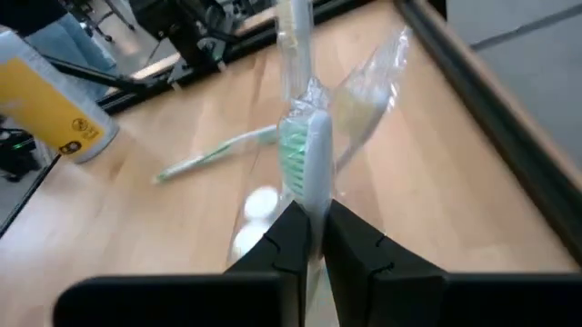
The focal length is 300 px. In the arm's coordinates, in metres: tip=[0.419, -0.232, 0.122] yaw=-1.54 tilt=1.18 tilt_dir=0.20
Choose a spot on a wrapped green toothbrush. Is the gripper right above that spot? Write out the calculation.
Wrapped green toothbrush: at (302, 162)
Going straight down, the gripper lands at: (318, 211)
Offset right in the picture ~ 0.002 m
Offset up in the picture ~ 0.004 m
Picture right, in the arm's axes = (cos(yaw), sin(yaw)) = (cos(-1.54), sin(-1.54)) = (0.031, -1.000)
Picture up, in the arm's axes = (-sin(yaw), cos(yaw)) = (1.000, 0.031)
Move = offset right * picture right + offset up * picture up = 0.002 * (0.031, -1.000) + 0.004 * (1.000, 0.031) = (0.004, -0.002) m
New position = tip + move = (0.419, -0.232) + (0.004, -0.002) = (0.423, -0.234) m
Distance to move = sqrt(0.004**2 + (-0.002)**2) = 0.004 m
Lined up (within 0.02 m)? 0.004 < 0.02, so yes
